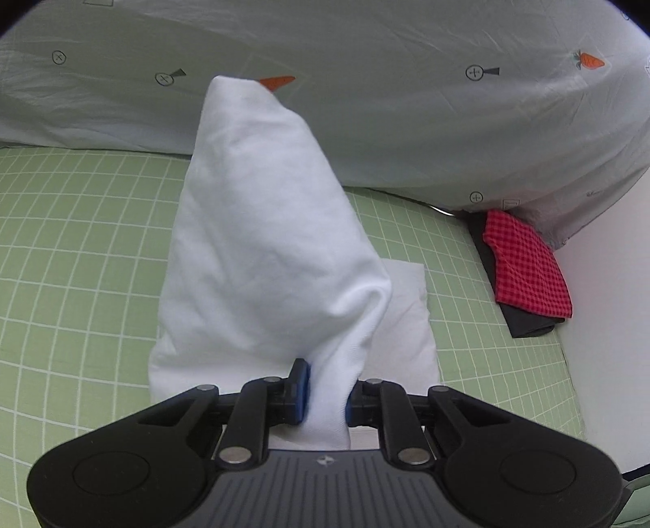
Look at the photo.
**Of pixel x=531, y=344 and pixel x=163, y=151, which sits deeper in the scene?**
Pixel x=531, y=344.

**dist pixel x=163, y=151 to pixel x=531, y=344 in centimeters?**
Approx. 75.8 centimeters.

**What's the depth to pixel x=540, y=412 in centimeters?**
Approx. 41.0 centimeters.

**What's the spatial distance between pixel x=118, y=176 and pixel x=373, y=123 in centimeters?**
Approx. 37.4 centimeters.

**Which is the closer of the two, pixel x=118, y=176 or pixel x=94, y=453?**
Pixel x=94, y=453.

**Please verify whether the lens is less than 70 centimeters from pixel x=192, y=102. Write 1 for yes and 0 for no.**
1

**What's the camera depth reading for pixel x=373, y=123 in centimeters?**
Approx. 37.6 centimeters.

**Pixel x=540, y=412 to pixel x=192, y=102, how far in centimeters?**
Approx. 76.2 centimeters.

